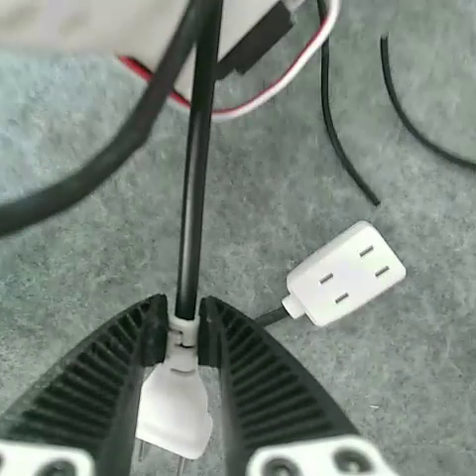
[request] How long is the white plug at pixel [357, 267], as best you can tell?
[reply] close to 2.3 in
